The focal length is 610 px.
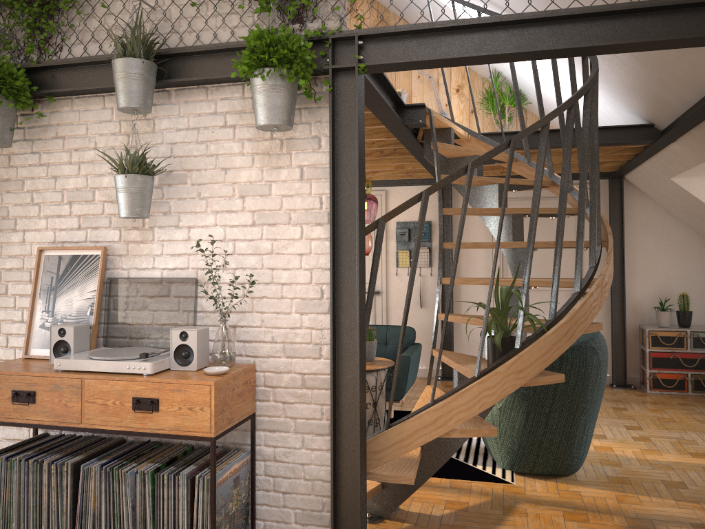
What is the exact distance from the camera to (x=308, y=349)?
9.57ft

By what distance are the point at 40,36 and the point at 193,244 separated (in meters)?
1.42

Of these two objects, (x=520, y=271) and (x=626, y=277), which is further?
(x=626, y=277)

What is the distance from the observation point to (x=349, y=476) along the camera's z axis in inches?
111

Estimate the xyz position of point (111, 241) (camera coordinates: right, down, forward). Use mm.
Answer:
(-1262, 15, 3198)

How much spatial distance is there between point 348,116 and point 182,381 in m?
1.40

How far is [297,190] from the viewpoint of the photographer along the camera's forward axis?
9.69 feet

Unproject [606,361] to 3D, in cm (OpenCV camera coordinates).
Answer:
(170, 82, 408)

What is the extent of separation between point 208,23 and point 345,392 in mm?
1955

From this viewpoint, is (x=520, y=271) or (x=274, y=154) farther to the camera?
(x=520, y=271)

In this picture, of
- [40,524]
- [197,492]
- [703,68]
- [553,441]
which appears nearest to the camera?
[197,492]

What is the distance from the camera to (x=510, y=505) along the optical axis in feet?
11.9

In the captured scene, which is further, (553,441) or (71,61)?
(553,441)

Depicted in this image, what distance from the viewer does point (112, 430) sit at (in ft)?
8.69

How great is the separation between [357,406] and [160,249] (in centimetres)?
129

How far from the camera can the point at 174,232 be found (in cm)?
311

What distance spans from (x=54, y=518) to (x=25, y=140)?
195 centimetres

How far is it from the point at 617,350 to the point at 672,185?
6.71 feet

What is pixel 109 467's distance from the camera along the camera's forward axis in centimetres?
267

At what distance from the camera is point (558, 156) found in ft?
18.2

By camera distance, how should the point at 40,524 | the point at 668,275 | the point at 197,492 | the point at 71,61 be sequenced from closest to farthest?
the point at 197,492, the point at 40,524, the point at 71,61, the point at 668,275

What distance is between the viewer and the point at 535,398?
3951 mm

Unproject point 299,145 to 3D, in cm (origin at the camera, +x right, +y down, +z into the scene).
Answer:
(-25, -45, 295)
